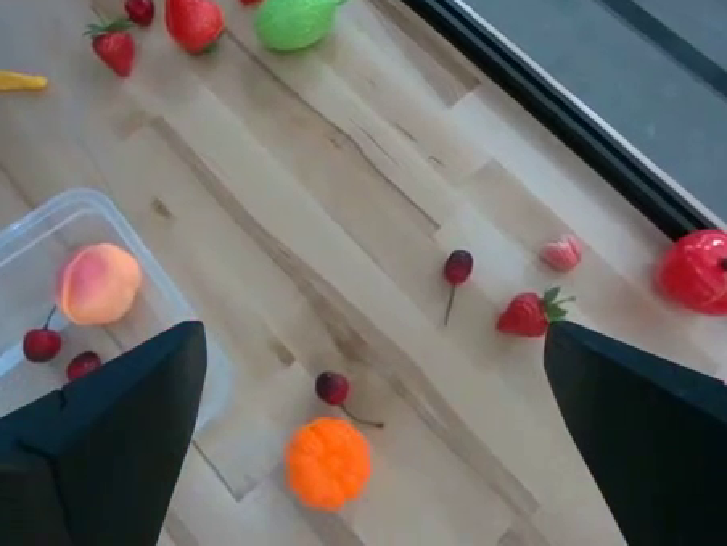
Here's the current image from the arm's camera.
Question: Which way, right or left in the camera's view, would the orange ball located at (330, 461) move if kicked on the side turned away from the red ball located at (710, 273)?
A) right
B) left
Answer: A

Question: If the red ball located at (710, 273) were slid straight up to the top edge of the photo, would it still be in the left half?
A) yes
B) no
Answer: B

Question: Relative to the peach-pink ball located at (100, 282), which way, right or left in the camera view, is the gripper's sideways misalignment?
A) right
B) left
Answer: A

Question: If paint floods the photo upward from the bottom, does the orange ball located at (330, 461) stay clear of it longer than the red ball located at (710, 273)?
A) no
B) yes
Answer: A

Question: If a box is put right beside the orange ball located at (330, 461) on its left-hand side in the picture, is it horizontally closer to the peach-pink ball located at (100, 282) than the orange ball located at (330, 461) is?
A) yes
B) no
Answer: A

